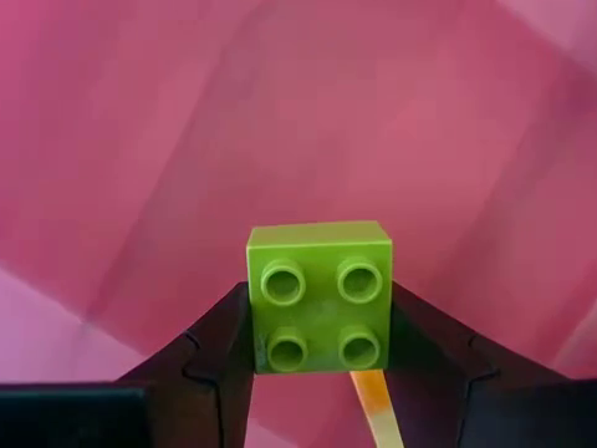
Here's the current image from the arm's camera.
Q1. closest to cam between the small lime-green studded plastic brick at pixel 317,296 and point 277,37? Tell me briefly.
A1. That would be the small lime-green studded plastic brick at pixel 317,296.

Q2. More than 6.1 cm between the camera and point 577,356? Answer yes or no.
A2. yes

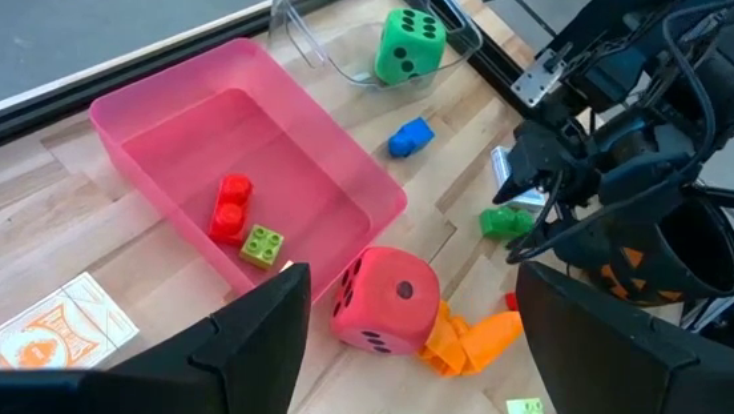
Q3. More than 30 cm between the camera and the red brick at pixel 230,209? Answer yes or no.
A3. yes

